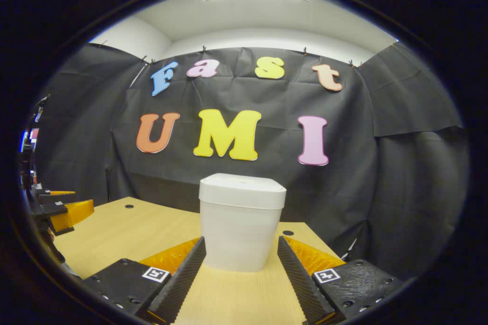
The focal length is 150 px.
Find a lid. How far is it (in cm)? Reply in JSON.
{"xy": [242, 190], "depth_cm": 31.3}
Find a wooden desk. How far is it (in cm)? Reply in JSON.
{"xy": [129, 235], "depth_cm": 41.9}
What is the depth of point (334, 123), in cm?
68.8
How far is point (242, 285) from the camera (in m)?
0.303
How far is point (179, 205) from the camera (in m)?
0.809
